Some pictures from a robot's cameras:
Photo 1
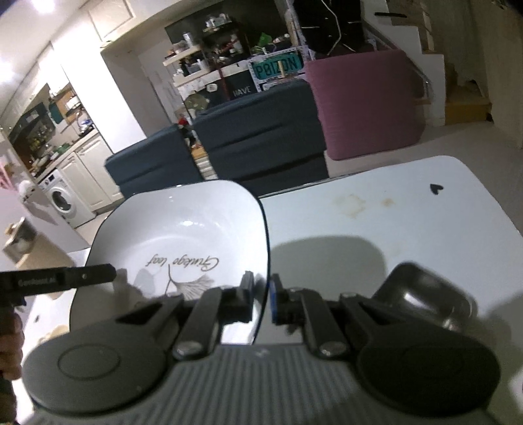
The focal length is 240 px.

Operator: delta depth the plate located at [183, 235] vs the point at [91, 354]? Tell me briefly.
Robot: 16.7 centimetres.
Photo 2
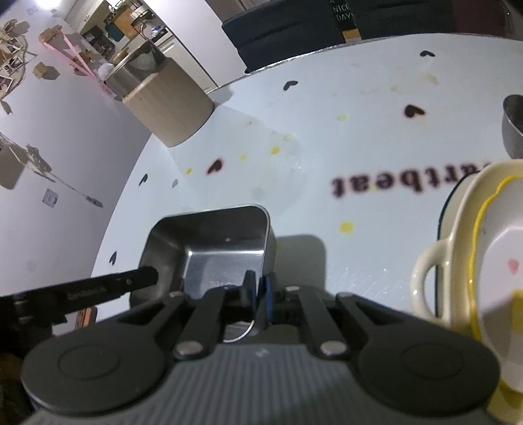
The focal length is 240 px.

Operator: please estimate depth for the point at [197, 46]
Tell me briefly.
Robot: Depth: 169.6 centimetres.
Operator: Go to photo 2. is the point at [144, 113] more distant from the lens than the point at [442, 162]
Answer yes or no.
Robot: yes
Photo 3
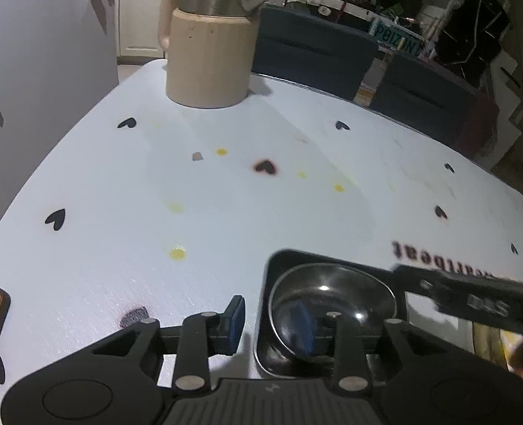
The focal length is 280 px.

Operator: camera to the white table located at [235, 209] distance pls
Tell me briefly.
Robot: Close to 31.5 centimetres.
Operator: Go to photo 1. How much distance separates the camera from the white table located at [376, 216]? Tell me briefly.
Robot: Maybe 34.8 centimetres.
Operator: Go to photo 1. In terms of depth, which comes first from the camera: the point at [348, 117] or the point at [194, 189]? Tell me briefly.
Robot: The point at [194, 189], it seems.
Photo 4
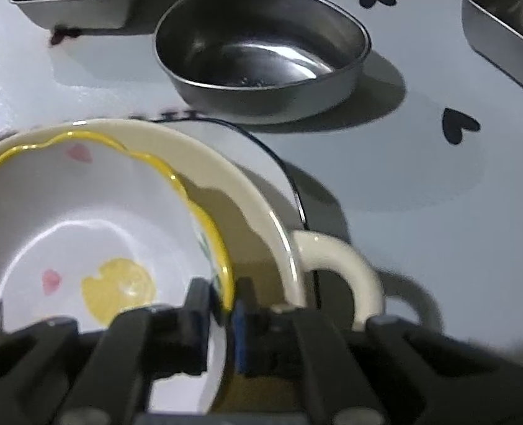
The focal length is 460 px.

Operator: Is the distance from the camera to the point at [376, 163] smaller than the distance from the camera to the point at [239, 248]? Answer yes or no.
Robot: no
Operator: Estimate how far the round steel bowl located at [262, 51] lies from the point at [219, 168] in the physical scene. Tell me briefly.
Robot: Around 14.2 centimetres.
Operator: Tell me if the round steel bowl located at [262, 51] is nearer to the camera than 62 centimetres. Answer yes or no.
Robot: yes
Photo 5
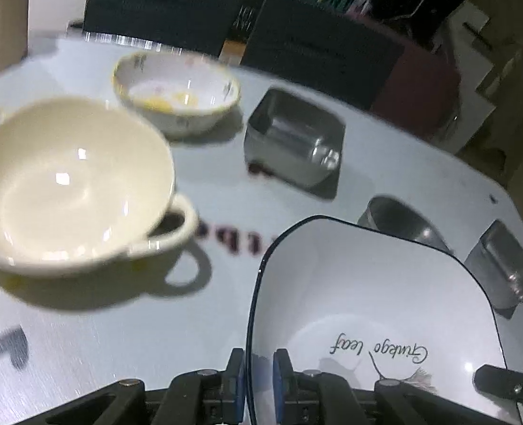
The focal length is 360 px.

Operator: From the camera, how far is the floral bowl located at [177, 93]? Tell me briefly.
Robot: Somewhere near 42.9 centimetres.
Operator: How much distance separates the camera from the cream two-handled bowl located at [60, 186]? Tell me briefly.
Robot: Looks like 28.8 centimetres.
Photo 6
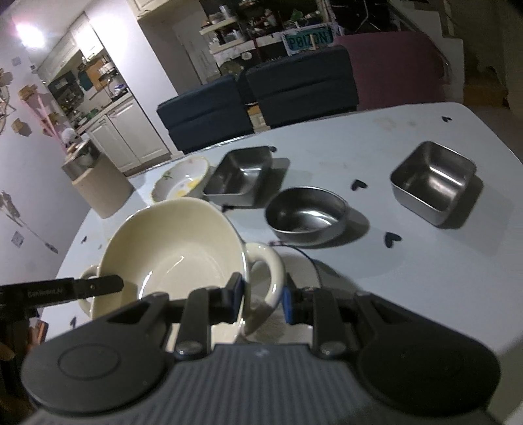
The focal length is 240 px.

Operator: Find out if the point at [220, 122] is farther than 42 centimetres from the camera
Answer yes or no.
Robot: yes
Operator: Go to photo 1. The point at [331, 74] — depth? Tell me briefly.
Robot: The depth is 133.7 centimetres.
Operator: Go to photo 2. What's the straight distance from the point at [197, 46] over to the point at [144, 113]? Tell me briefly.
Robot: About 190.9 centimetres, straight-line.
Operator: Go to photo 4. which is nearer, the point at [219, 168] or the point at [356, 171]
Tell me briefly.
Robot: It's the point at [219, 168].
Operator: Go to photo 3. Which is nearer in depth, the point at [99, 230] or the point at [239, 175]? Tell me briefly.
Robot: It looks like the point at [99, 230] is nearer.
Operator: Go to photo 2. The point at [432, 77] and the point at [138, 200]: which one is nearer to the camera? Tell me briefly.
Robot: The point at [432, 77] is the nearer one.
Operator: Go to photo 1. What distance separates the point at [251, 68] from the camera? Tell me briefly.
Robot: Around 153.7 centimetres.
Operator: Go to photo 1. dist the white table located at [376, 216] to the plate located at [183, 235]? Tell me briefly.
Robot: Roughly 28.5 centimetres.
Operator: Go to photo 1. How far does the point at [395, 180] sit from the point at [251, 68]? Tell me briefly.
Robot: About 160.0 centimetres, straight-line.
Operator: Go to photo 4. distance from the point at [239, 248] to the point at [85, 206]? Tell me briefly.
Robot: Just about 7.1 centimetres.
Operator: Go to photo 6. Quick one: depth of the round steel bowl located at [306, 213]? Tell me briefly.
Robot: Its depth is about 36.2 centimetres.
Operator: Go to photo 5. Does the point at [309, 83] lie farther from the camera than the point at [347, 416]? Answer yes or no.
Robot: yes
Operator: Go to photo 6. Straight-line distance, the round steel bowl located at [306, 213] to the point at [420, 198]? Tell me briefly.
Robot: They're about 18.1 centimetres apart.
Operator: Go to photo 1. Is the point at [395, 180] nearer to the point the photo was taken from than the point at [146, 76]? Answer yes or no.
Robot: yes
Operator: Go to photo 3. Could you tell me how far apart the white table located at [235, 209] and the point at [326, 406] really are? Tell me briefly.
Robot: Close to 27.5 centimetres.
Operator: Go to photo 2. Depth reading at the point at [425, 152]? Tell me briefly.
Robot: Looks like 21.1 centimetres.
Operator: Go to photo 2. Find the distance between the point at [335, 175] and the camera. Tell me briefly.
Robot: Roughly 25.7 centimetres.
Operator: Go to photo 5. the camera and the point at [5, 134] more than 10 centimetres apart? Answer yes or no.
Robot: yes
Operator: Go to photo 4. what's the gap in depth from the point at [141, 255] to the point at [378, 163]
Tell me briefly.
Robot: The point at [378, 163] is farther by 7.0 centimetres.
